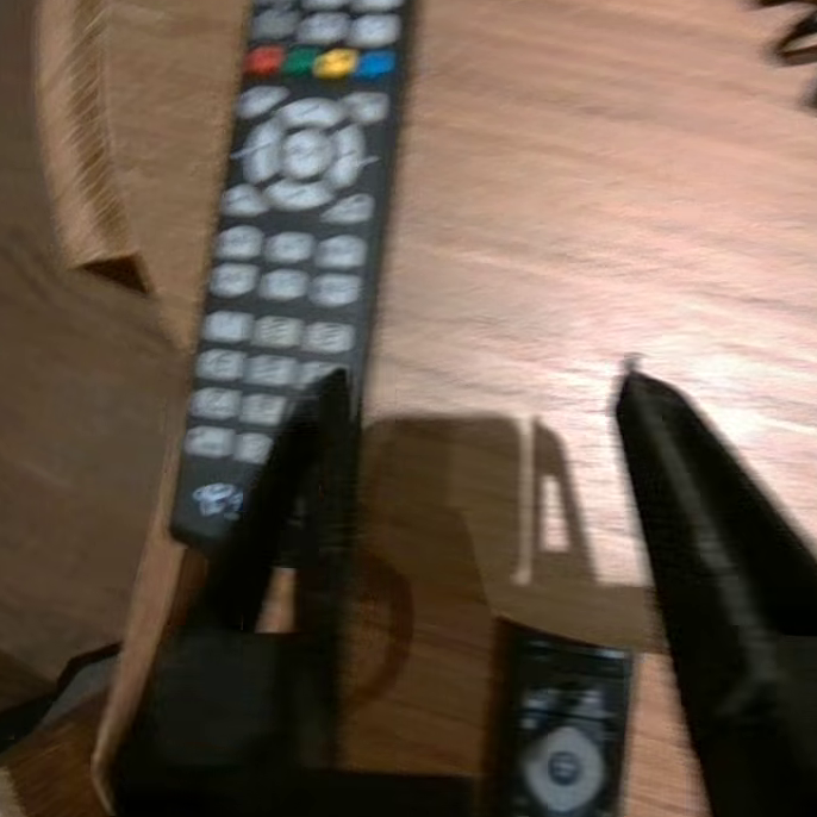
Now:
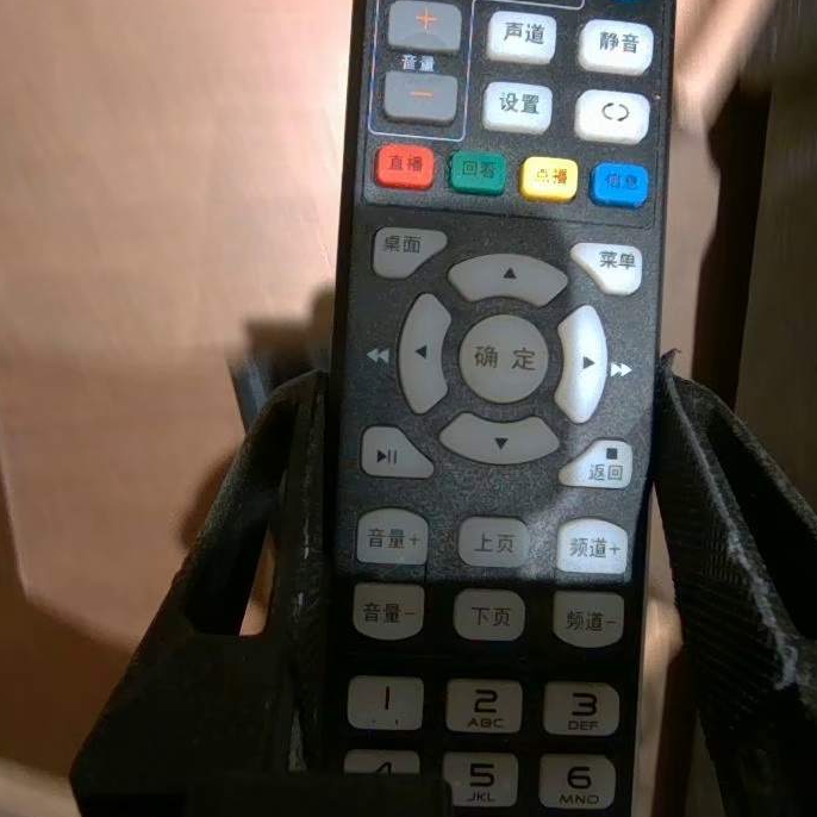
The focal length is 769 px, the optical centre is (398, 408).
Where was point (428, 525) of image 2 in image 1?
moved
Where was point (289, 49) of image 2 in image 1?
[770, 351]
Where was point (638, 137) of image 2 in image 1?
moved
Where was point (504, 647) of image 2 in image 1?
moved
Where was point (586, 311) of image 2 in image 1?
moved
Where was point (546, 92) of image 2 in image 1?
moved
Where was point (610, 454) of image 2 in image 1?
moved
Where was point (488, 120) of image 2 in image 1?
moved
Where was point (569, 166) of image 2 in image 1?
moved
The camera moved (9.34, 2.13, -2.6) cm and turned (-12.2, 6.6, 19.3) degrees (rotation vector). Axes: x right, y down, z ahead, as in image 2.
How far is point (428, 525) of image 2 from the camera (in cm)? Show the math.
In image 1: it moved, so can't triangulate
Estimated depth ≈ 9.2 cm
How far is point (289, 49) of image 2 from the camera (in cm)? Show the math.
In image 1: (770, 351)
Lens distortion: small
Without the rotation = (770, 351) rotated by (12.2, -6.6, -19.3) degrees = (617, 82)
Parallax in x = 617 − 289 = 328 px
Pixels from centre = 617 − 398 = 219 px
Depth = (focal length × move right − pixels from centre × move ahead) / parallax = (769 × 9.34 − 219 × (-2.6)) / 328 = (7182.46 − (-569.4)) / 328 = 7751.86 / 328 = 23.6 cm
